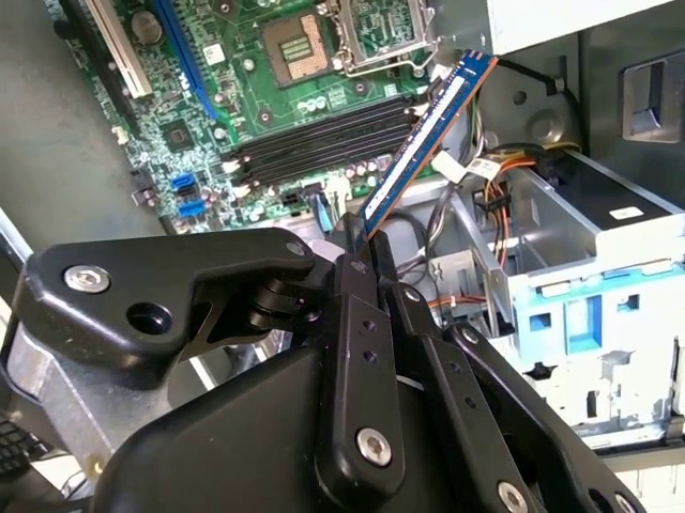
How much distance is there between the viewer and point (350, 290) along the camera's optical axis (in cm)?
11.0

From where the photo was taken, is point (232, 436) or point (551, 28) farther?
point (551, 28)

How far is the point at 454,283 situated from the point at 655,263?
0.145 meters

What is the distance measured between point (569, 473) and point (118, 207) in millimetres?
330

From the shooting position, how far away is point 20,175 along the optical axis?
24.3cm

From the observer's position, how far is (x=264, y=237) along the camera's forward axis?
10.9 centimetres

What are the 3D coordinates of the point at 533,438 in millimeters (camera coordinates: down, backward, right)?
(39, -90, 41)

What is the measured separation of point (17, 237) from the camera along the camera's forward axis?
207 mm

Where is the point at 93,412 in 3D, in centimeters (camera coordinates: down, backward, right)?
(2.4, -6.5, -3.8)

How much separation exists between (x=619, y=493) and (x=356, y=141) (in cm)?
27.9

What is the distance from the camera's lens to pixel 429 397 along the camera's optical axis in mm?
87

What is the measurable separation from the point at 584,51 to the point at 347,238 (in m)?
0.261

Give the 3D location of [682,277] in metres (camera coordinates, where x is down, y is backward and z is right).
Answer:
(0.011, -0.203, 0.166)

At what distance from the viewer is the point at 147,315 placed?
73 mm

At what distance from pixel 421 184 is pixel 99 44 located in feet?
0.851

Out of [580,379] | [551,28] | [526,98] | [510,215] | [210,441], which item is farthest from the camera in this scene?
[510,215]

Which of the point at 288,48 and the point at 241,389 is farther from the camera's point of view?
the point at 288,48

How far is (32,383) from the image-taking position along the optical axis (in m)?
0.070

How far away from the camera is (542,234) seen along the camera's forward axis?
28.6cm

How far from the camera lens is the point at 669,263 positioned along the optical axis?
20.6 cm

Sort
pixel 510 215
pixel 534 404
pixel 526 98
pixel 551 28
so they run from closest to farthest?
pixel 534 404, pixel 551 28, pixel 526 98, pixel 510 215

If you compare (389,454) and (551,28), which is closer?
(389,454)

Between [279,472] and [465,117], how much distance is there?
1.023ft
